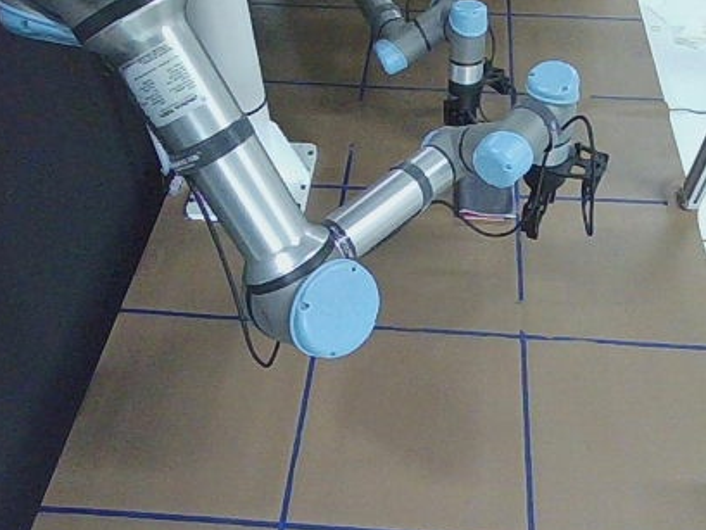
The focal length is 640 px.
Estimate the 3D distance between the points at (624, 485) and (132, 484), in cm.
81.9
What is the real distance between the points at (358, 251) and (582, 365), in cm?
52.3
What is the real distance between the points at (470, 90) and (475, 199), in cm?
23.2
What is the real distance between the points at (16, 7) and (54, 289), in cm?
65.5
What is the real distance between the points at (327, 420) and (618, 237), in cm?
75.7
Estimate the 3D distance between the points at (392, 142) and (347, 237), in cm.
77.0
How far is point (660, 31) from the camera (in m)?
2.074
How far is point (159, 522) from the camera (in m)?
1.025
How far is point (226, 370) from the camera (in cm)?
119.3
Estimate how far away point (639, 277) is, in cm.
133.5
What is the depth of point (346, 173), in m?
1.512
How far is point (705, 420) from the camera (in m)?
1.133
